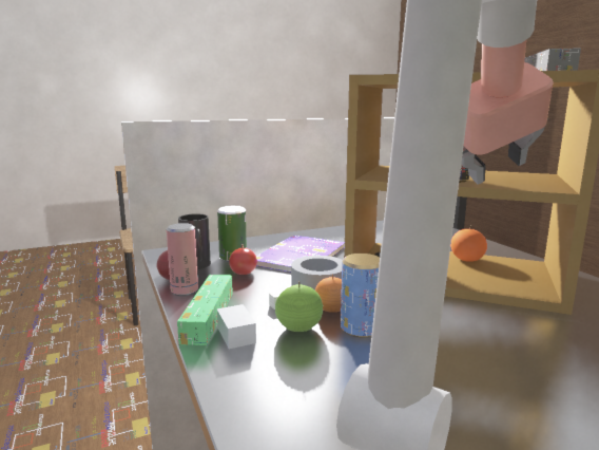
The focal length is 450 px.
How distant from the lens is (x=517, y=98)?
47.7 cm

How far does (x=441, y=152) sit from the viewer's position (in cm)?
31.5

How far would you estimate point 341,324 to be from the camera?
740mm

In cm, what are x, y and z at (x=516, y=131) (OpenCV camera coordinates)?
(24.6, -10.6, 50.8)

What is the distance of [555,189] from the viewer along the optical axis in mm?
790

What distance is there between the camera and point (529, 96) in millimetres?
477

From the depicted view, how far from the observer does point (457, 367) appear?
0.64m

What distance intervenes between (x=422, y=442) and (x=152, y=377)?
1242 mm

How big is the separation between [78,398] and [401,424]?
1952 millimetres

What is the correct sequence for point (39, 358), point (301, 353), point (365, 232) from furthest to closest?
point (39, 358), point (365, 232), point (301, 353)

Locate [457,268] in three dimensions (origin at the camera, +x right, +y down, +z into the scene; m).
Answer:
(0.340, 0.094, 0.967)

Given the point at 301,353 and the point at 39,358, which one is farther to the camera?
the point at 39,358

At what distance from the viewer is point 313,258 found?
37.03 inches

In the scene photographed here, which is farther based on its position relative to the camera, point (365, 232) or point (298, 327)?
point (365, 232)

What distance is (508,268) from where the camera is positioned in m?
0.97

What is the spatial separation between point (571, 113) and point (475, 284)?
38.5 cm

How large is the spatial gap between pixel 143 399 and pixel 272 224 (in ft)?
3.40

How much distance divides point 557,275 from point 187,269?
709mm

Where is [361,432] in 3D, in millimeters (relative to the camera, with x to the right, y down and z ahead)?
(48, 162, 353)

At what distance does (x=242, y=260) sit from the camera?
0.95 m

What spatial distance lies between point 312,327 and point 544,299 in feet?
1.42

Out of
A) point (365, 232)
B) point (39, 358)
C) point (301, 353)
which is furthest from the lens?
point (39, 358)
